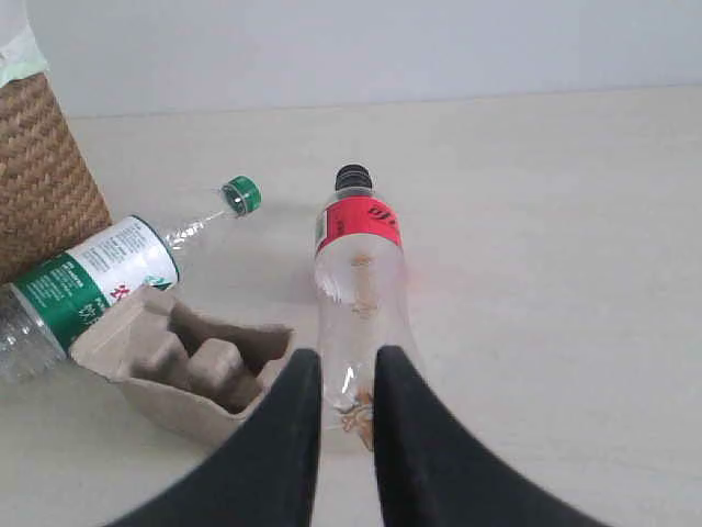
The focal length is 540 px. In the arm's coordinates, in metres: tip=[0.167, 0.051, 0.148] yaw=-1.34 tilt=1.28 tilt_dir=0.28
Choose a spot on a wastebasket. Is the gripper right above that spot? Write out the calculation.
Wastebasket: pixel (33, 165)
Where the gripper would land: below the picture
Offset right in the picture ≈ -0.237 m
Offset up in the picture ≈ 0.271 m
Picture right, in the arm's axes = (cos(yaw), sin(yaw)) = (cos(-1.34), sin(-1.34)) = (0.229, -0.973)
Picture up, in the arm's axes = (-sin(yaw), cos(yaw)) = (0.973, 0.229)
Move = offset right * picture right + offset up * picture up = -0.237 * (0.229, -0.973) + 0.271 * (0.973, 0.229) = (0.209, 0.293) m
Goal = tip + move = (0.167, 0.051) + (0.209, 0.293) = (0.376, 0.344) m
Distance to move = sqrt(0.209^2 + 0.293^2) = 0.360 m
Lined up (within 0.02 m)? 0.360 >= 0.02, so no
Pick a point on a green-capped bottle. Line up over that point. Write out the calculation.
Green-capped bottle: pixel (93, 276)
Where the gripper would land: below the picture
Offset right in the picture ≈ -0.185 m
Offset up in the picture ≈ 0.199 m
Picture right, in the arm's axes = (cos(yaw), sin(yaw)) = (cos(-1.34), sin(-1.34)) = (0.229, -0.973)
Picture up, in the arm's axes = (-sin(yaw), cos(yaw)) = (0.973, 0.229)
Move = offset right * picture right + offset up * picture up = -0.185 * (0.229, -0.973) + 0.199 * (0.973, 0.229) = (0.151, 0.226) m
Goal = tip + move = (0.167, 0.051) + (0.151, 0.226) = (0.318, 0.277) m
Distance to move = sqrt(0.151^2 + 0.226^2) = 0.272 m
Lined up already (within 0.02 m)? 0.272 >= 0.02, so no
